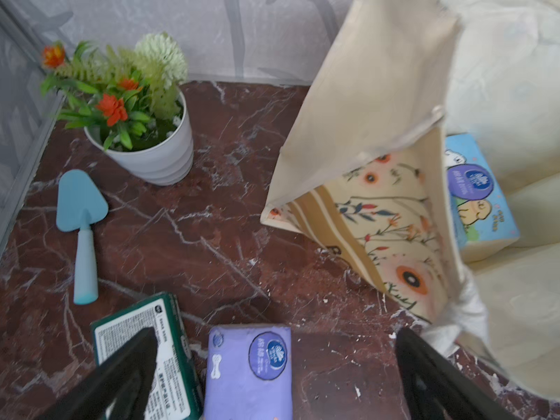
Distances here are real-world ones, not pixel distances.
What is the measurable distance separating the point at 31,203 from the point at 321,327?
1.609 feet

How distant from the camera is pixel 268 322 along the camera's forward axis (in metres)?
0.340

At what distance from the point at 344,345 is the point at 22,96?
2.330 feet

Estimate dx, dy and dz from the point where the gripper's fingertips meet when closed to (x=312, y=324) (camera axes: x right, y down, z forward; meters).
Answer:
(0.047, 0.106, 0.248)

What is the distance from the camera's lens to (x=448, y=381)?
0.068 metres

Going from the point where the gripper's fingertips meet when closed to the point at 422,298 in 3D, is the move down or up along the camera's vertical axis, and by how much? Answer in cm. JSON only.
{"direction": "down", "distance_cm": 2.2}

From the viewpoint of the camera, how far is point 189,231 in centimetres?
37.8

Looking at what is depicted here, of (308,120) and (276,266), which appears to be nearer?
(308,120)

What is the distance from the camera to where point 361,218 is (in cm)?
21.2

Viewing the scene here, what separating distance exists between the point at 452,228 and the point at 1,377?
50.4 cm

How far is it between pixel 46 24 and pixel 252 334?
620 millimetres

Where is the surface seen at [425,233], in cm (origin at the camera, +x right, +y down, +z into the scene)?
(10.1, 1.6, 16.5)

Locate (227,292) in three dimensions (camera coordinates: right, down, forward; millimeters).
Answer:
(-78, 115, 350)

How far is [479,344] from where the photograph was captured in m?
0.125

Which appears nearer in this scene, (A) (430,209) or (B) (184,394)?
(A) (430,209)

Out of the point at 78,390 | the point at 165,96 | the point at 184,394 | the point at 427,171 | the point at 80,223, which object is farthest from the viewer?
the point at 80,223

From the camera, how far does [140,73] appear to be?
28.0cm

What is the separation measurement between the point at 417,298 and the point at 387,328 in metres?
0.168

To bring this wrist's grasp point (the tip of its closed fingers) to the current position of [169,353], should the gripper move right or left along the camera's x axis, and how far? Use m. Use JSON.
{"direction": "left", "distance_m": 0.126}

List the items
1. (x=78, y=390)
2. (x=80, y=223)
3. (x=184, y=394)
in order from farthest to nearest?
1. (x=80, y=223)
2. (x=184, y=394)
3. (x=78, y=390)

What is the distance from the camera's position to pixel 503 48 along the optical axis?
0.243m

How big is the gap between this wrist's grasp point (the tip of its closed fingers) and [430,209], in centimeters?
11.4

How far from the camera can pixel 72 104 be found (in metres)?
0.253

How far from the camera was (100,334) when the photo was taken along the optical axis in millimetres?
269

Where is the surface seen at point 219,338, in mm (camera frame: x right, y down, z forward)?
(-71, 141, 278)

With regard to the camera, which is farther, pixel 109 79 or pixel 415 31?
pixel 109 79

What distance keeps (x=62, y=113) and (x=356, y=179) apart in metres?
0.336
